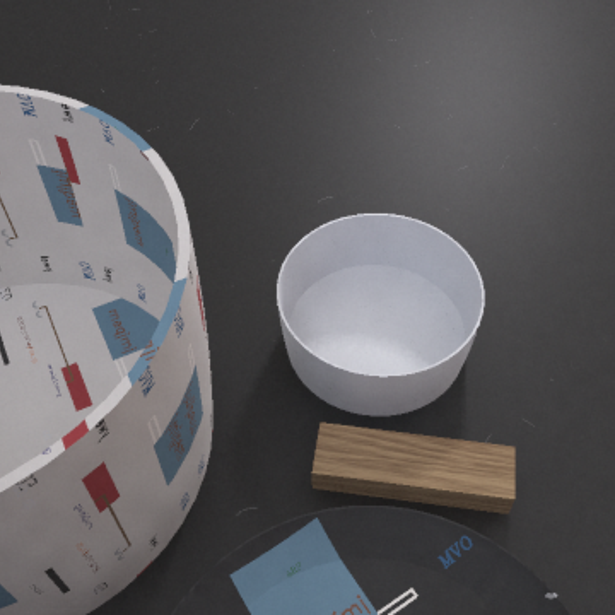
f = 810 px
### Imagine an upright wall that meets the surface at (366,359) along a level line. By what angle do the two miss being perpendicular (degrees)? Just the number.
0

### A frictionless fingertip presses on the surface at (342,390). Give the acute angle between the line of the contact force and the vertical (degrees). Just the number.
85

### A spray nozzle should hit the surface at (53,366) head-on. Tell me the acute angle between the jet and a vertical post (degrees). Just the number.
0

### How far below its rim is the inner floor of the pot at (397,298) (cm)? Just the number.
3.8

